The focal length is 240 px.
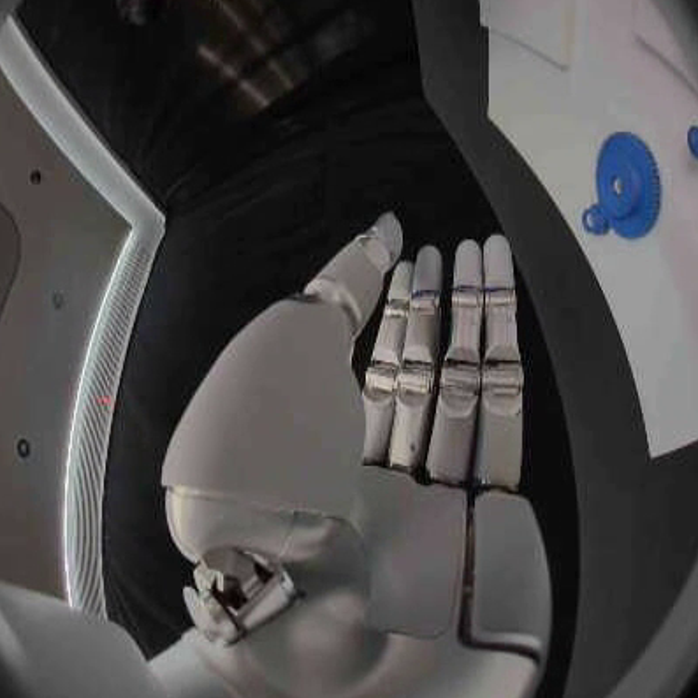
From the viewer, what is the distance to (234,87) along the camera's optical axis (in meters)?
0.81

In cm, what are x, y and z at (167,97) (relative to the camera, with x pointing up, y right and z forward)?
(104.4, -95.1, 74.8)

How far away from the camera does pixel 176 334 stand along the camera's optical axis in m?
0.99

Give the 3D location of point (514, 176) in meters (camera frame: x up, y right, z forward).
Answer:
(0.179, 0.225, 0.244)

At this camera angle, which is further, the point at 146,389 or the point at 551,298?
the point at 146,389

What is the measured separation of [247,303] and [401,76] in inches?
43.50

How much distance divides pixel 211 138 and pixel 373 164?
3.194ft

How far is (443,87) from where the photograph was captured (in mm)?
346

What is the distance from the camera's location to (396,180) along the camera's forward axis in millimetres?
782

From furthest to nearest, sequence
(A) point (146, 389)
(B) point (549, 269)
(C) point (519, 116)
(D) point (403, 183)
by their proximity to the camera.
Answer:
(A) point (146, 389), (D) point (403, 183), (B) point (549, 269), (C) point (519, 116)

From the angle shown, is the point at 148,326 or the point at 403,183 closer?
the point at 403,183

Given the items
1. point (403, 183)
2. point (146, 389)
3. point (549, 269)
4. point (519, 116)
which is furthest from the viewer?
point (146, 389)

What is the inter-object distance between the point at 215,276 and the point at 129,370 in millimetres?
842

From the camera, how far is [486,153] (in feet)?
0.97

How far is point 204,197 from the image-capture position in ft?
4.17

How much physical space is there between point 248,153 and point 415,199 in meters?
1.04

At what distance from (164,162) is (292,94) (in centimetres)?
92.2

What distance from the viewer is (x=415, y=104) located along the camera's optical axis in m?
0.86

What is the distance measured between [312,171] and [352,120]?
31.8cm

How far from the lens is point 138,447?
0.91 m

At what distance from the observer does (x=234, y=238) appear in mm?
1016

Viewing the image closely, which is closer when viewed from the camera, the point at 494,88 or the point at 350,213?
the point at 494,88

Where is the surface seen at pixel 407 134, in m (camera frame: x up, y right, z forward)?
(0.712, 0.251, 0.827)
